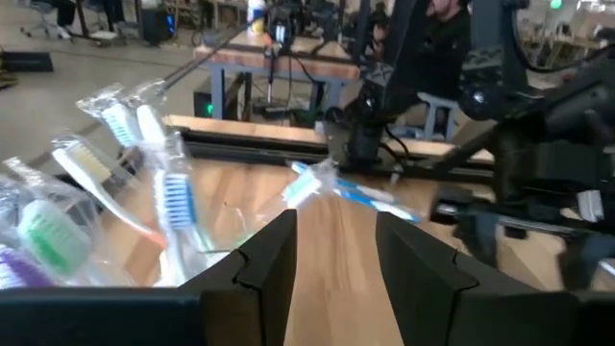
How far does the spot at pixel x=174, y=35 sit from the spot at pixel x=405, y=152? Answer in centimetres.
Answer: My estimate is 482.9cm.
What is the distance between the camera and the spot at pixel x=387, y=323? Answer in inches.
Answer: Roughly 11.7in.
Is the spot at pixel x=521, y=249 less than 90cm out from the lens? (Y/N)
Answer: Y
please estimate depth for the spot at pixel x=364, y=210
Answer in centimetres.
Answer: Around 46.0cm.
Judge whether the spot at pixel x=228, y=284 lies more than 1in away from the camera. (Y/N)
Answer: Y
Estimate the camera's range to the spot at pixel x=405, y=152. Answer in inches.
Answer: 23.7in from the camera.
